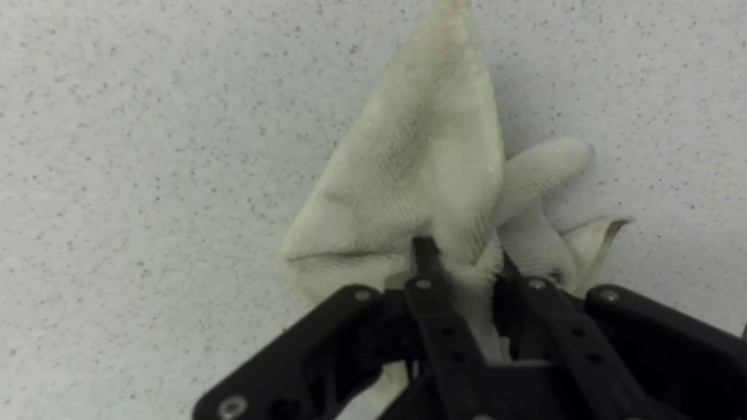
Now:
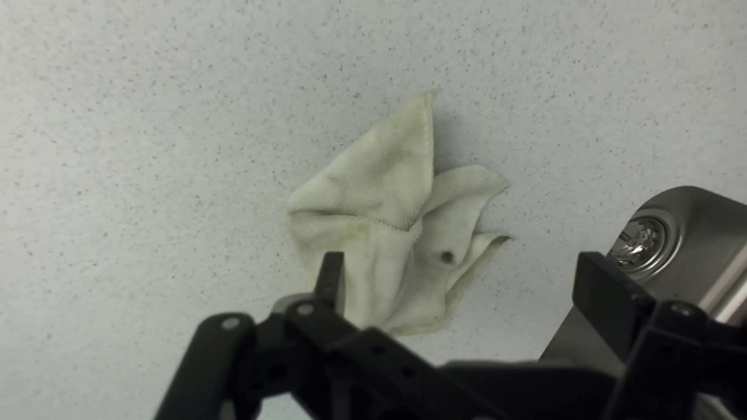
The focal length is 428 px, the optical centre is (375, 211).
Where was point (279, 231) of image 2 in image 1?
[279, 293]
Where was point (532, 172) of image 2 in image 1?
[651, 118]
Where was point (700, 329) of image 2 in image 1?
on the gripper
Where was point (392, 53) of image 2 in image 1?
out of view
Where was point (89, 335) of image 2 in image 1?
out of view
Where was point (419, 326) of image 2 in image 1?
hidden
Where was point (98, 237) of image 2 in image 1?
[3, 357]
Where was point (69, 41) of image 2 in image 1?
out of view
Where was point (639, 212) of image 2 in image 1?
out of view
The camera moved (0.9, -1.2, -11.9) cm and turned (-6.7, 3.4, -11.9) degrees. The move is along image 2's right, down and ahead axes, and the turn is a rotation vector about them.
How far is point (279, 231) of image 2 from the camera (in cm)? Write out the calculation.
Same point in image 1: (279, 293)
Lens distortion: small
With the camera's turn undone = (279, 293) rotated by (6.7, -3.4, 11.9) degrees = (244, 219)
Shift in x = 244 − 279 = -35 px
Pixels from centre = 244 − 375 = -131 px
Depth = (focal length × move right − pixels from centre × move ahead) ÷ shift = (428 × 0.9 − (-131) × (-11.9)) ÷ (-35) = (385.2 − 1558.9) ÷ (-35) = -1173.7 ÷ (-35) = 33.5 cm
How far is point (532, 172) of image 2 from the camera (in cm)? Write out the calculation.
Same point in image 1: (651, 118)
Lens distortion: small
With the camera's turn undone = (651, 118) rotated by (6.7, -3.4, 11.9) degrees = (641, 125)
Shift in x = 641 − 532 = 109 px
Pixels from centre = 641 − 375 = 266 px
Depth = (focal length × move right − pixels from centre × move ahead) ÷ shift = (428 × 0.9 − 266 × (-11.9)) ÷ 109 = (385.2 − (-3165.4)) ÷ 109 = 3550.6 ÷ 109 = 32.6 cm
